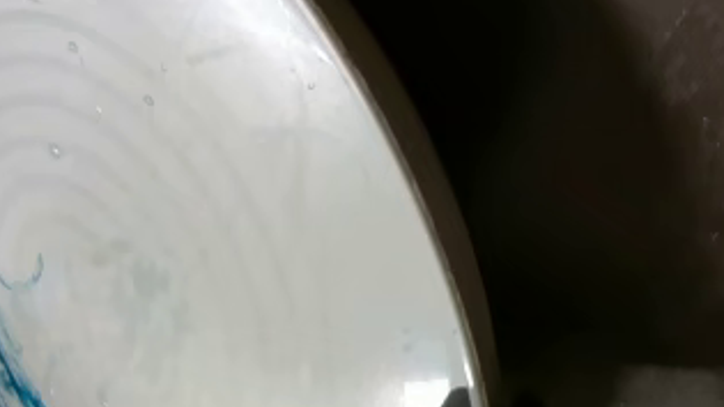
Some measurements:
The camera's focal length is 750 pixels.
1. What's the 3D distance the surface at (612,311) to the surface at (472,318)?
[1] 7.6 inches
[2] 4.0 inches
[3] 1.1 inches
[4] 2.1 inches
3
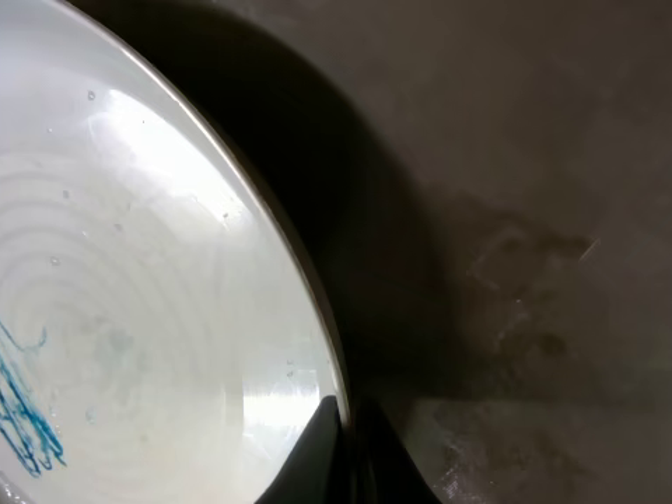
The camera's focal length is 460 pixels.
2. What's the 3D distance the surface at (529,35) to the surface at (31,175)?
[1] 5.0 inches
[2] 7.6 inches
1
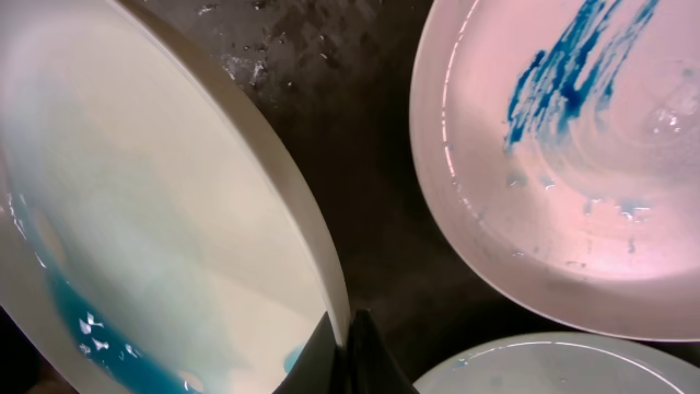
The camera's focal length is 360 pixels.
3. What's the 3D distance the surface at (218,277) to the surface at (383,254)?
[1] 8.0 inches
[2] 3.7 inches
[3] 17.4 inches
2
